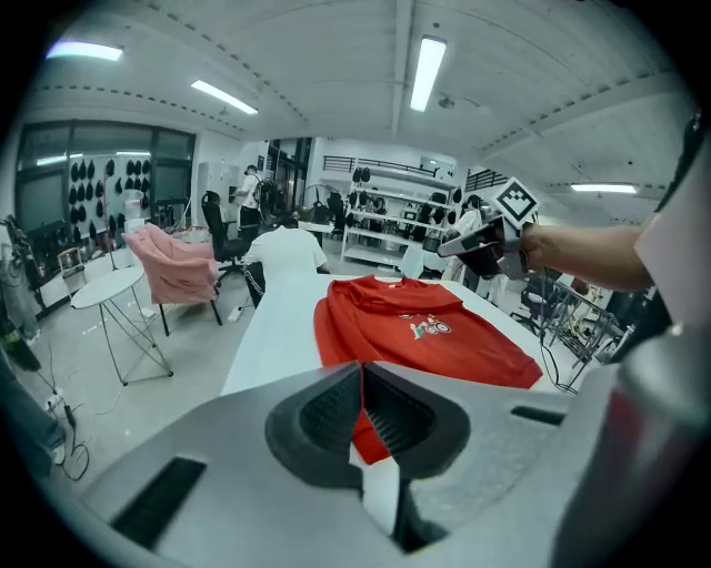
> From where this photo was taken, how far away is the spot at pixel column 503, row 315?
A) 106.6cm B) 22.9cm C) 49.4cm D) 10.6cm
C)
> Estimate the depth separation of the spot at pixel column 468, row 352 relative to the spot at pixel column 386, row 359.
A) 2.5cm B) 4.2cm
B)
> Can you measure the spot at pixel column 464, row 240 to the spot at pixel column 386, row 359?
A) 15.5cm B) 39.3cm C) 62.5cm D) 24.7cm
D)
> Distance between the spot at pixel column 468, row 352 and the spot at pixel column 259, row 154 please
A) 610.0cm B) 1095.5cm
A)
